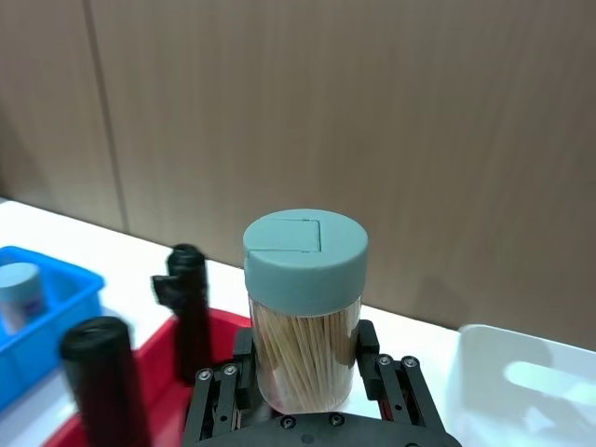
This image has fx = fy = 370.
Prompt: Distance of point (115, 157) from camera < 100 centimetres? Yes or no?
Response: yes

Prompt: Distance of point (511, 18) from camera < 26 centimetres? Yes or no?
Response: no

Prompt: Distance of point (247, 66) from camera < 60 centimetres? Yes or no?
Response: yes

Prompt: Distance of point (204, 82) from camera < 30 centimetres? Yes or no?
Response: no

Prompt: Distance of point (468, 243) from camera < 20 centimetres? Yes or no?
Response: no

